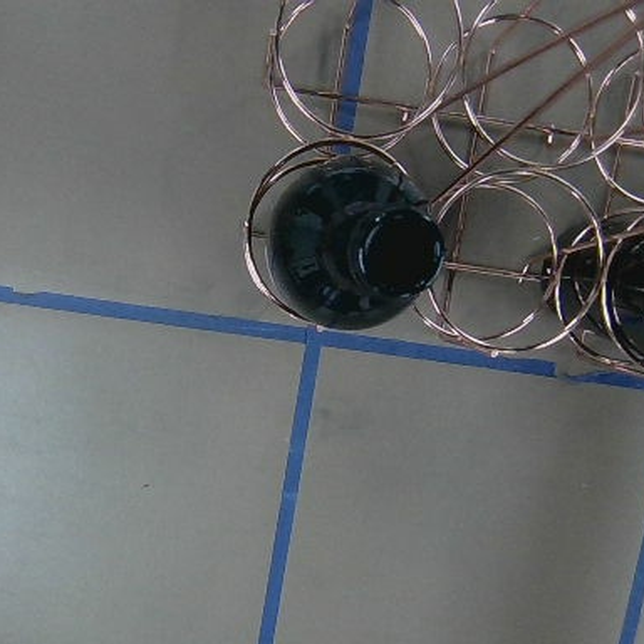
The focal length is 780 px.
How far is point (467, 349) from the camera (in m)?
0.489
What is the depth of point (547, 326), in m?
0.484
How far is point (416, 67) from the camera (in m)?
0.464
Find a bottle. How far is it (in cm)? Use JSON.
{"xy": [356, 244], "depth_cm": 23.2}
